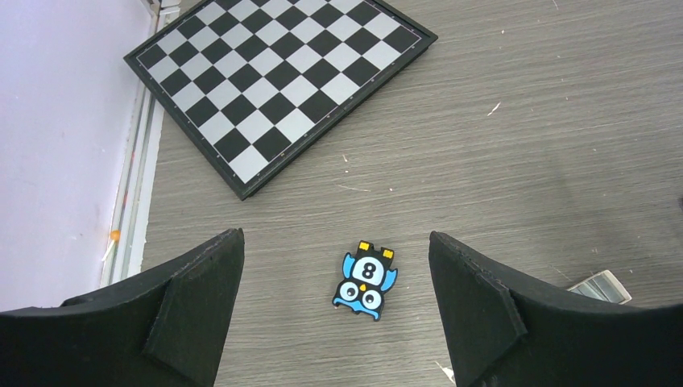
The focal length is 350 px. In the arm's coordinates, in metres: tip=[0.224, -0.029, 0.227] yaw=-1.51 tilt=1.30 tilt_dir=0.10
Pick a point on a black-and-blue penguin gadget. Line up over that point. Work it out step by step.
Black-and-blue penguin gadget: at (368, 281)
Going straight down, the gripper lands at: (364, 300)
Gap right in the picture ~ 0.004 m
Gap up in the picture ~ 0.018 m
Picture right, in the arm's axes = (cos(yaw), sin(yaw)) = (cos(-1.51), sin(-1.51)) = (0.061, -0.998)
Picture up, in the arm's axes = (-sin(yaw), cos(yaw)) = (0.998, 0.061)
Move = gap right * picture right + gap up * picture up = 0.004 * (0.061, -0.998) + 0.018 * (0.998, 0.061) = (0.018, -0.003) m
Goal = tip + move = (0.224, -0.029) + (0.018, -0.003) = (0.242, -0.032) m
Distance to move = sqrt(0.018**2 + (-0.003)**2) = 0.018 m
Already lined up (within 0.02 m)? 0.018 < 0.02, so yes
